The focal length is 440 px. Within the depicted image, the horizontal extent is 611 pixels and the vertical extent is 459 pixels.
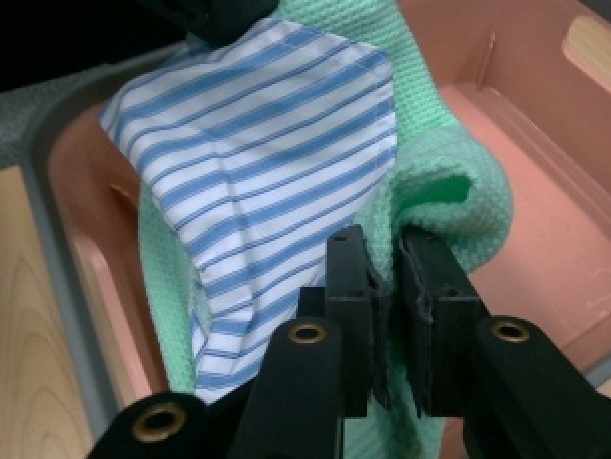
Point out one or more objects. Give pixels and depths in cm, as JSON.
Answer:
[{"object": "basin", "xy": [569, 193], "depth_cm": 24.0}, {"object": "green cloth", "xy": [441, 193], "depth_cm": 10.4}, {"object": "striped fabric", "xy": [263, 161], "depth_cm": 14.3}]

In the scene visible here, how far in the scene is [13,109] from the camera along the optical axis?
4.026 ft

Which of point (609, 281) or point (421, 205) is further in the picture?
point (609, 281)

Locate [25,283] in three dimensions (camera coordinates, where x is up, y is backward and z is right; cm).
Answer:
(-2.9, -24.4, -14.8)

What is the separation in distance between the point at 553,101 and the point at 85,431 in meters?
0.30

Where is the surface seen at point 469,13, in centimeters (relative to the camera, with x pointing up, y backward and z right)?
(12.8, -24.9, 9.7)

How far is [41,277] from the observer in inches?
9.63

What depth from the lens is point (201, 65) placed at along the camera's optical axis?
13.9 centimetres

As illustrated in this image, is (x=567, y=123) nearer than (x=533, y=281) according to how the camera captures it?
No

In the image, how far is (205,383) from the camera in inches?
4.45

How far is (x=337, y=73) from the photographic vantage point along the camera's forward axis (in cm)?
12.9

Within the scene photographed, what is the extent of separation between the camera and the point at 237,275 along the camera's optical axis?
12.6 centimetres

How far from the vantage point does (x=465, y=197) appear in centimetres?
10.0

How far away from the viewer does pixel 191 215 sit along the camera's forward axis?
13.0 centimetres

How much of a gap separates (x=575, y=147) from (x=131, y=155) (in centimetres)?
23.9

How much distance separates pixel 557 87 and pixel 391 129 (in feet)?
0.55

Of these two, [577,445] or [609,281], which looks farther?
[609,281]

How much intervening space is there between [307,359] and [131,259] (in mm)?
184
